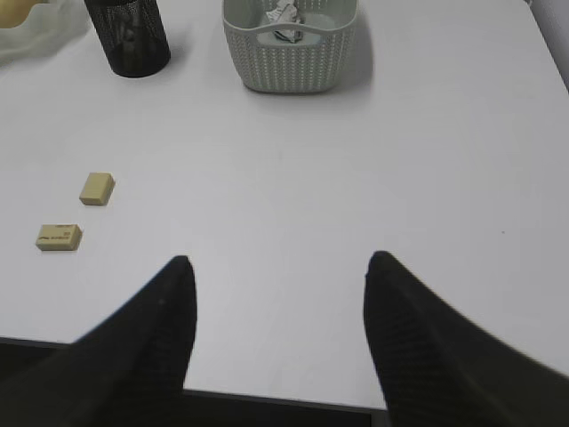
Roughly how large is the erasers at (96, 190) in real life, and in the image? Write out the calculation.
Real span ≈ 3.4 cm
Endpoints: (91, 204), (104, 172)
Span in the image = √((104 - 91)² + (204 - 172)²) = 35 px
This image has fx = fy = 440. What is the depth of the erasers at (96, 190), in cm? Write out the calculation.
Distance = focal length × real span / span in the image = 440 × 3.4 / 35 = 42.7 cm
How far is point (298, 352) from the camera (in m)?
0.334
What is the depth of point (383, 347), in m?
0.105
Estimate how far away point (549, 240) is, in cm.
38.5
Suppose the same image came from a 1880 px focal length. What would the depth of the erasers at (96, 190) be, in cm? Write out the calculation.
Distance = focal length × real span / span in the image = 1880 × 3.4 / 35 = 182.6 cm
